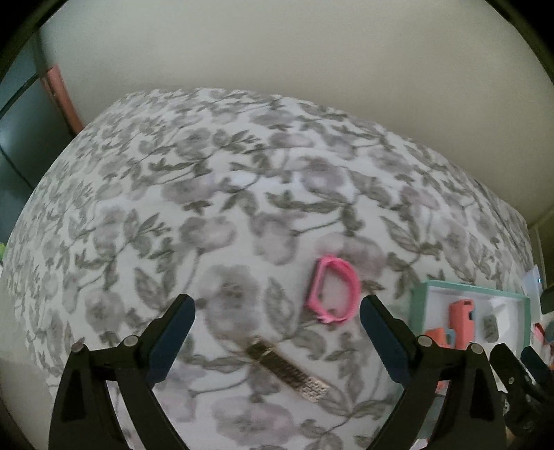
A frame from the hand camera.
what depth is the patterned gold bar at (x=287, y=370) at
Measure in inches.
6.0
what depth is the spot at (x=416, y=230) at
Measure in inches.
9.0
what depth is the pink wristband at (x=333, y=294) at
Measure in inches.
7.8
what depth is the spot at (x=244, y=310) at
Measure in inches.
7.5
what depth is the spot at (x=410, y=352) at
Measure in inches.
2.4
